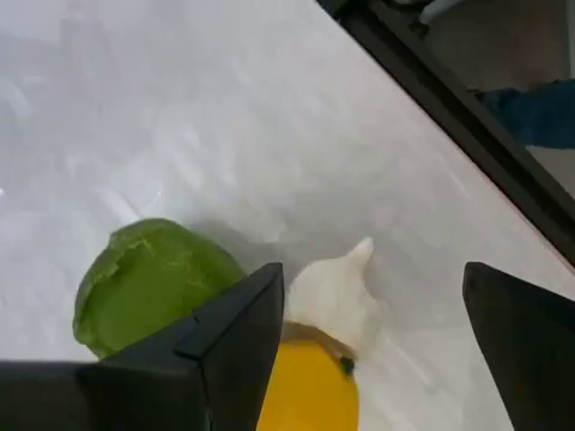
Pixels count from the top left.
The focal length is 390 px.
Q: the 3d offset from hand to the green fruit @ (161, 269) in hand frame
Roughly is fine. Reply in plain English.
A: The displacement from the fingertips to the green fruit @ (161, 269) in the end-effector frame is 6 cm left, 0 cm up and 0 cm forward.
Q: Looking at this frame, should the TCP go left to align with the yellow fruit @ (313, 396)?
A: Yes.
Q: quick one: wrist camera frame, up or down for the fingers to point at the yellow fruit @ (313, 396)
Reply in plain English.
A: Aiming the end effector at the yellow fruit @ (313, 396) requires, in the camera image, a move down.
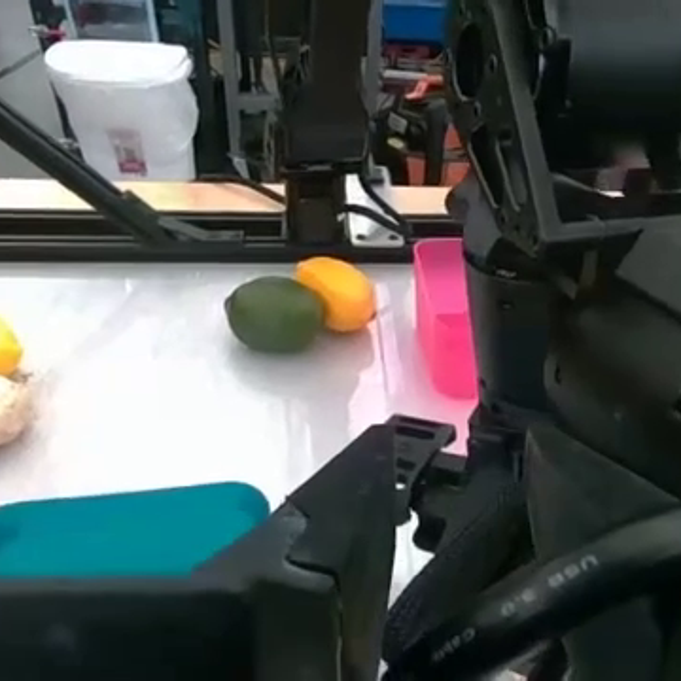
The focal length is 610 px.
Q: Looking at this frame, should the TCP go left to align with the green fruit @ (275, 309)?
A: Yes.
